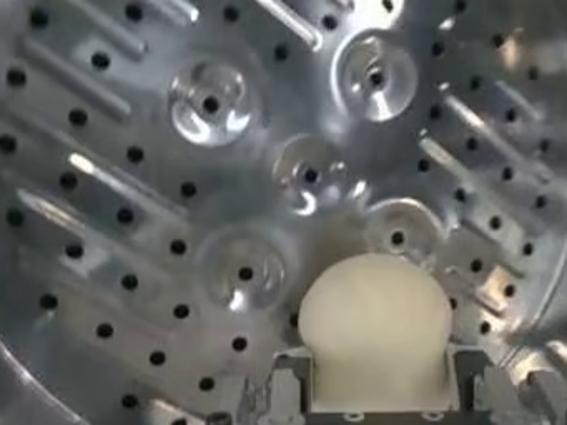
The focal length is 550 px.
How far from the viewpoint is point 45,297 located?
0.764 ft

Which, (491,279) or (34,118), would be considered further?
(491,279)

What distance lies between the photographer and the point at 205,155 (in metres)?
0.235

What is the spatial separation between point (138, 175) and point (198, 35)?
6.1cm

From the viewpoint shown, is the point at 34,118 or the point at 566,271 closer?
the point at 34,118

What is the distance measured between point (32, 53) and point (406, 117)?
0.500 feet

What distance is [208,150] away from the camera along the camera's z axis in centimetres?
23.5

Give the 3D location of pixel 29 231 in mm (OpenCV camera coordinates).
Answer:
(-98, 8, 227)

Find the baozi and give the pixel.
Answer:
(373,324)

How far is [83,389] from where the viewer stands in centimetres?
23.4

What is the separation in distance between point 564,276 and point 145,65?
0.216 meters

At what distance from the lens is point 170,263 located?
23.7 cm

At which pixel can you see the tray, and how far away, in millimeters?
(202, 170), 235 millimeters

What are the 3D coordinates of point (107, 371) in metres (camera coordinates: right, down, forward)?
(-0.073, 0.066, 0.236)

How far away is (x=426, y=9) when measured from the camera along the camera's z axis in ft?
0.797

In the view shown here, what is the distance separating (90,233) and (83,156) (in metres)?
0.030

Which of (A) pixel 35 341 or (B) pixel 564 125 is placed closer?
(A) pixel 35 341

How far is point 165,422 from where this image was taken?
248 millimetres

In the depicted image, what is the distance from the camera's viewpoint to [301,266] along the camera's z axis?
0.245m
